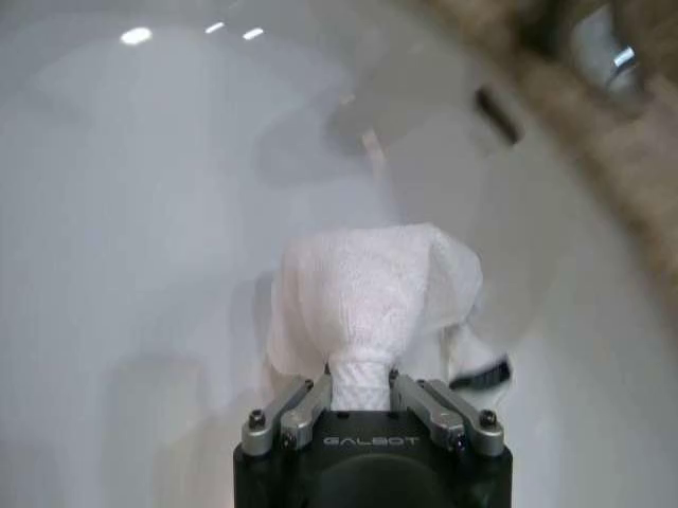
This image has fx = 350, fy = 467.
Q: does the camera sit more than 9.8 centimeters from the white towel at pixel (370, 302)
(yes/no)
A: Yes.
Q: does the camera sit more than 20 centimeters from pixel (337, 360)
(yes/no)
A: No.
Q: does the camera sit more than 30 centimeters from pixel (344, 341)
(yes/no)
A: No.
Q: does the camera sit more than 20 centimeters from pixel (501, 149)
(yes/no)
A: Yes.
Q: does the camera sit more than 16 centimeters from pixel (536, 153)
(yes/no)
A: Yes.
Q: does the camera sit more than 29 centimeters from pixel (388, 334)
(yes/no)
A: No.
